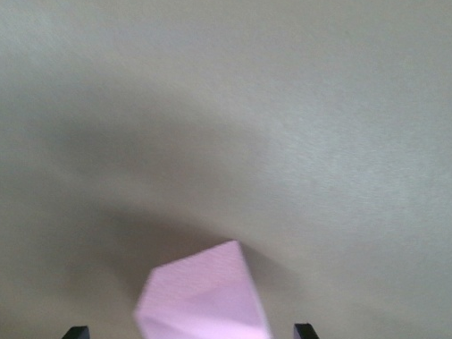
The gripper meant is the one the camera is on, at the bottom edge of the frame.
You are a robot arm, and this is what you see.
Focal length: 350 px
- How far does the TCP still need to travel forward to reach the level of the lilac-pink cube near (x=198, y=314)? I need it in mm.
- Around 8 millimetres to go.
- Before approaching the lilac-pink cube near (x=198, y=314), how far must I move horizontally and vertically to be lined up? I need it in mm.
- Move 2 millimetres to the right and 4 millimetres up to align with the lilac-pink cube near (x=198, y=314).
